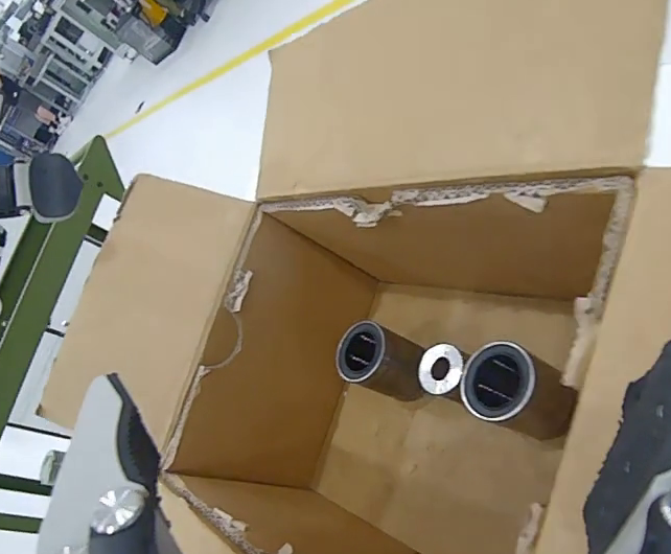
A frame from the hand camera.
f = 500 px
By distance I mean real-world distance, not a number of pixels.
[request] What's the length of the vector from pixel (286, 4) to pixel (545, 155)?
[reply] roughly 307.7 centimeters
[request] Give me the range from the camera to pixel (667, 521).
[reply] roughly 6.0 centimeters
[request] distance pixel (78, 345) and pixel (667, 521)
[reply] roughly 45.7 centimeters
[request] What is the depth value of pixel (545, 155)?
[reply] roughly 22.2 centimeters
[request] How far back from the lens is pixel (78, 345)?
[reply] roughly 43.5 centimeters
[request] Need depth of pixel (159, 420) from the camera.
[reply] roughly 39.4 centimeters
